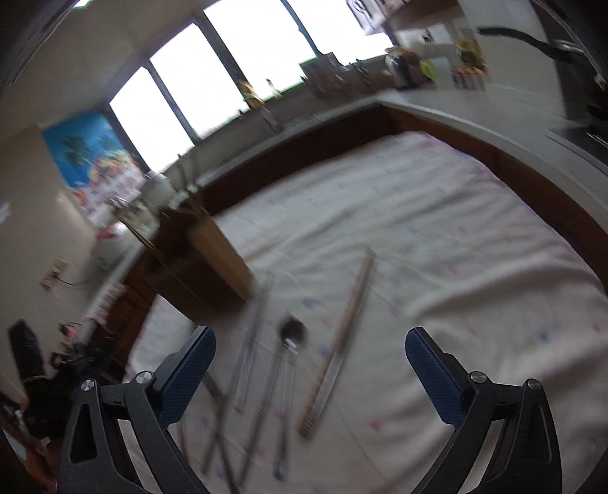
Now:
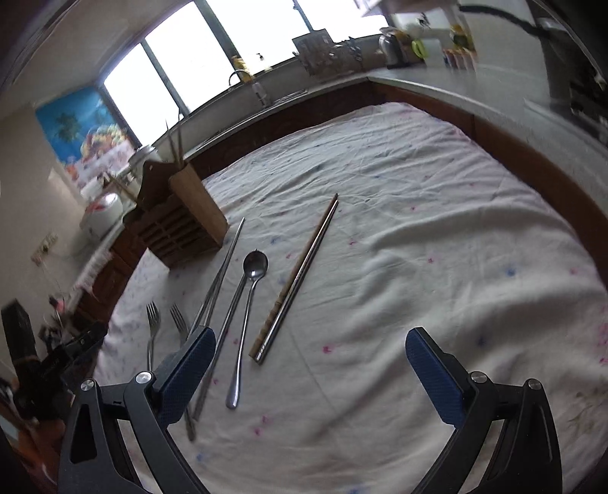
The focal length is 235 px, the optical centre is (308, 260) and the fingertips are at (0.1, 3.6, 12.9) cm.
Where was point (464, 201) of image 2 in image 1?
[502, 259]
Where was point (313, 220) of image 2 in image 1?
[348, 281]
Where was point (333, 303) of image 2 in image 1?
[379, 379]
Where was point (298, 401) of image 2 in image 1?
[349, 473]
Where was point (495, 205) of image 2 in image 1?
[533, 265]
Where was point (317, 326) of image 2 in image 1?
[364, 402]
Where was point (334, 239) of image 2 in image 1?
[373, 305]
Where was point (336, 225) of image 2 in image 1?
[374, 288]
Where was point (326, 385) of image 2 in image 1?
[377, 458]
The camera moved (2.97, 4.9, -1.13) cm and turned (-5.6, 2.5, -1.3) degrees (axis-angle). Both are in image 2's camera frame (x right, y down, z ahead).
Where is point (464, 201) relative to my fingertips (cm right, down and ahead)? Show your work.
In image 1: (502, 259)
Lens distortion: too large to triangulate
Estimated depth ~ 20.5 cm
Right of the camera ~ 16.8 cm
Down from the camera ~ -6.3 cm
From the fingertips = (right, down, depth) - fingertips = (16.8, -6.3, 20.5) - (0.1, 3.6, 12.9) = (16.7, -9.9, 7.6) cm
Between the fingers? no
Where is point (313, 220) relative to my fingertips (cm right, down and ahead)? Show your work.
In image 1: (348, 281)
Lens distortion: small
With the camera's turn undone = (348, 281) rotated by (5.6, -2.5, 1.3) degrees = (337, 259)
Parallax in y = 259 - 220 = 39 px
Pixels from centre = 259 - 260 = -1 px
Depth = (focal length * move down - pixels from centre * move ahead) / parallax = (235 * 4.9 - (-1) * (-1.13)) / 39 = (1151.5 - 1.13) / 39 = 1150.37 / 39 = 29.5 cm
Right of the camera = (x - centre x) * depth / focal length = (313 - 308) * 29.5 / 235 = 0.6 cm
Down from the camera = (y - centre y) * depth / focal length = (220 - 260) * 29.5 / 235 = -5.0 cm
From the fingertips = (right, down, depth) - fingertips = (0.6, -5.0, 29.5) - (0.1, 3.6, 12.9) = (0.5, -8.6, 16.6) cm
Between the fingers? no
